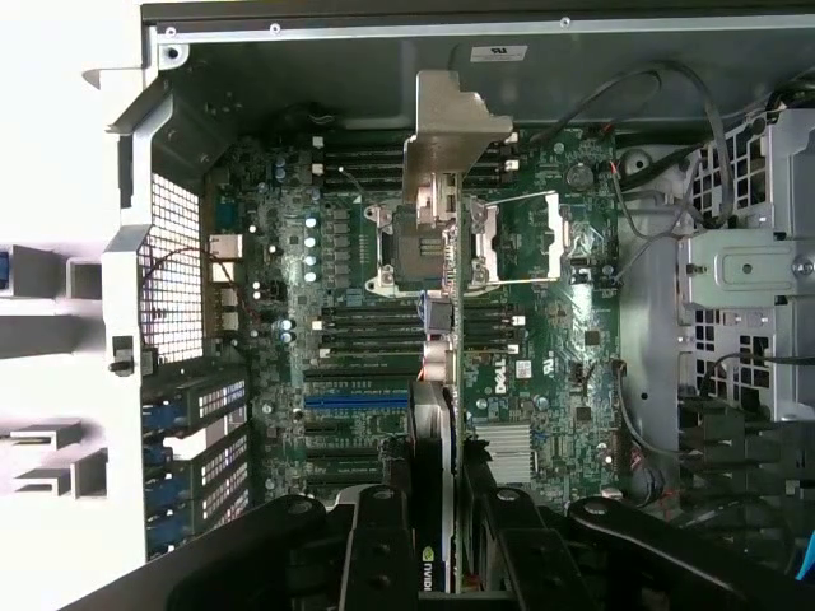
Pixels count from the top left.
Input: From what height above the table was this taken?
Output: 403 mm
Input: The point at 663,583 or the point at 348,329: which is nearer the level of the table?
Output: The point at 348,329
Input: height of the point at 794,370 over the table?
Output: 90 mm
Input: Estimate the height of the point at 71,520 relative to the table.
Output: 0 mm
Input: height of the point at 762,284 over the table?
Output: 91 mm
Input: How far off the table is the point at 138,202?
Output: 151 mm
